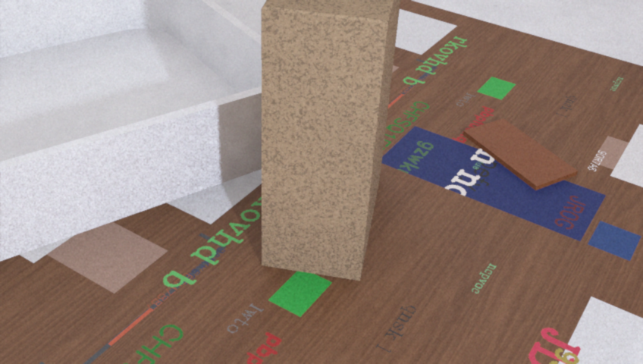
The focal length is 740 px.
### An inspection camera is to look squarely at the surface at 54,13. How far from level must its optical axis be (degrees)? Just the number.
0

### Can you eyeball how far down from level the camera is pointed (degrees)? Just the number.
37

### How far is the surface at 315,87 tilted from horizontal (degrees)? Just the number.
90

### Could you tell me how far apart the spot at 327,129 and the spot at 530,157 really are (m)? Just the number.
0.186

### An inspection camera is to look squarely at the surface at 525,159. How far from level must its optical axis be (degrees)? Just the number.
90

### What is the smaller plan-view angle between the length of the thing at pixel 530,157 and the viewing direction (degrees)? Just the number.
32

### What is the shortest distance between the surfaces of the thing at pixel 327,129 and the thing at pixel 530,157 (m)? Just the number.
0.075

